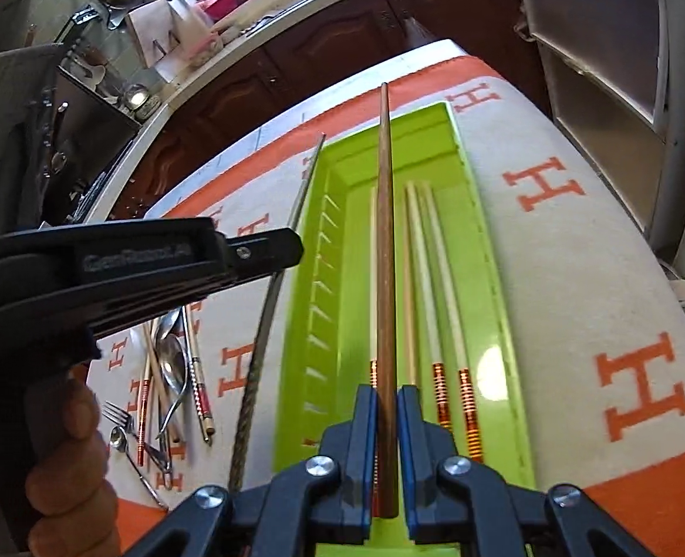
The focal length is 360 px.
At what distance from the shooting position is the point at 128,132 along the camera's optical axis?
91.5 centimetres

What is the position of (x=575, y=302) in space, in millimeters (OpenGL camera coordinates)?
(123, -11, -162)

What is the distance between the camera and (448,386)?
0.175 metres

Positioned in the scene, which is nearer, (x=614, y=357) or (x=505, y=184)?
(x=614, y=357)

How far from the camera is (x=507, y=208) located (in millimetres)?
218

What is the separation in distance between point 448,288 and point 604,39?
0.681 m

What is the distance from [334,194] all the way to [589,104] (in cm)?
81.1

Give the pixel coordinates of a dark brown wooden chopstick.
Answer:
[384, 226]

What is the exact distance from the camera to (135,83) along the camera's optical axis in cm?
98.9

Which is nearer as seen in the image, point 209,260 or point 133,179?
point 209,260

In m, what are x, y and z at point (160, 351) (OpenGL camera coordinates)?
(-0.188, -0.070, -0.328)

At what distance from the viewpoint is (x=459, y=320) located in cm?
19.0

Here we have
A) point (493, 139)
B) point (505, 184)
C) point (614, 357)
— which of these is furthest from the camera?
point (493, 139)

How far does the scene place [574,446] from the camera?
0.126 meters

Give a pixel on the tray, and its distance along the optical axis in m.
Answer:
[296, 338], 0.197 m

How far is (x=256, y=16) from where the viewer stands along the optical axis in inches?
44.93

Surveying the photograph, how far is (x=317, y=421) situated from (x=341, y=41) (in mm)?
986

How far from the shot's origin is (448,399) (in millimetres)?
171

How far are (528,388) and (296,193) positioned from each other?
11.28 inches
